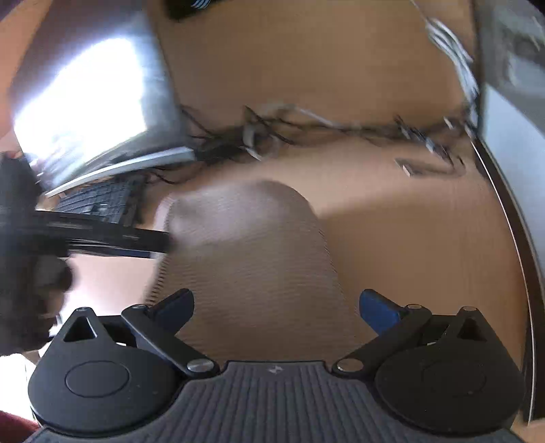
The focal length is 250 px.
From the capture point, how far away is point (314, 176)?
33.0 centimetres

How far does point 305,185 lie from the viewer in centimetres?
32.2

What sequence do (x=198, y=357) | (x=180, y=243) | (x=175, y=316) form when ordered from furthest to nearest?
(x=180, y=243), (x=175, y=316), (x=198, y=357)

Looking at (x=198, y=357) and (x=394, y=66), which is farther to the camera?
(x=394, y=66)

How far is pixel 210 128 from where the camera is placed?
0.428 m

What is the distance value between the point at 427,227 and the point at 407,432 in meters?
0.236

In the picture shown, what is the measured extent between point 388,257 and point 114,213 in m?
0.419

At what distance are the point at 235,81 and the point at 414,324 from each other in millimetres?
417

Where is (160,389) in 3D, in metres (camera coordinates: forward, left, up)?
(0.045, 0.027, -0.035)

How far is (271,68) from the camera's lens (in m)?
0.329

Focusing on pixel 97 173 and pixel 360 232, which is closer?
pixel 360 232

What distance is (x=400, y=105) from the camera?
323 millimetres

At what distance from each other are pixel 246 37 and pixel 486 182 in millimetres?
397

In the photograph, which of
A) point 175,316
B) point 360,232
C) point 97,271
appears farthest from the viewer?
point 97,271

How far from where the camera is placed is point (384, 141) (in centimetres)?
34.5

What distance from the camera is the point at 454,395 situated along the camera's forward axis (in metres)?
0.039

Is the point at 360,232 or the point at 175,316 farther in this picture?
the point at 360,232

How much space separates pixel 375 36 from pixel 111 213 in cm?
50.2

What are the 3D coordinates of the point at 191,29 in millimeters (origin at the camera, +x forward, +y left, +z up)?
(290, 143, 334)

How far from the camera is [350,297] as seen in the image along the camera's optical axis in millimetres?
205

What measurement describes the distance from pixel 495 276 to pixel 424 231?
8.8 cm

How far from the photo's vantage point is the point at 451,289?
178 mm

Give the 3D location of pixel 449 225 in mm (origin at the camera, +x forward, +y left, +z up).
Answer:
(221, -176, 11)
